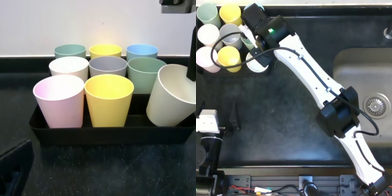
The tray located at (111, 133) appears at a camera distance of 0.267 m.
